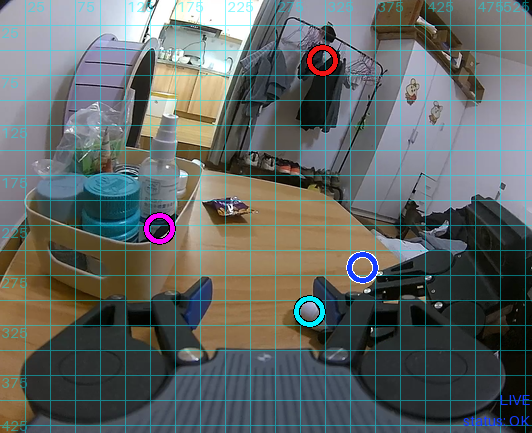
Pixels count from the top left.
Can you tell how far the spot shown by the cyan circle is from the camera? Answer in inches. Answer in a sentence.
It's about 8 inches away.
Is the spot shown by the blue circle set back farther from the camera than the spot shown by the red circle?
No
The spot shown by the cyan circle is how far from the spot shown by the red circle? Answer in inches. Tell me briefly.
Around 80 inches, point to point.
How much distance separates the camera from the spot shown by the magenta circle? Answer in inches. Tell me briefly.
Approximately 8 inches.
